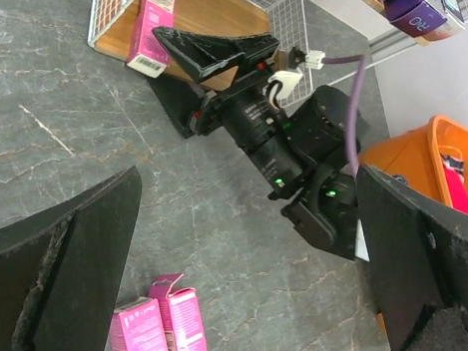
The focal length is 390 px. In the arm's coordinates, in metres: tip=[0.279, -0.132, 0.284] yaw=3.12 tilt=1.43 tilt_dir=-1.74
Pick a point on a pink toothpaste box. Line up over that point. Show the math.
Pink toothpaste box: pixel (179, 303)
Where the gripper would land: (25, 263)
Gap right in the image ≈ 0.130 m
Gap up in the image ≈ -0.027 m
Image right, in the arm's axes = (cos(yaw), sin(yaw)) = (cos(3.12), sin(3.12)) = (-1.000, 0.022)
Image up, in the arm's axes = (-sin(yaw), cos(yaw)) = (-0.022, -1.000)
Move = gap right · image right + gap up · image up = 0.130 · (-1.000, 0.022) + (-0.027) · (-0.022, -1.000) = (-0.129, 0.030) m
Target = tip + move = (0.279, -0.132) + (-0.129, 0.030) = (0.150, -0.102) m
Distance to move = √((-0.129)² + 0.030²) = 0.132 m
Lined up to begin with (within 0.02 m)? 0.132 ≥ 0.02, so no
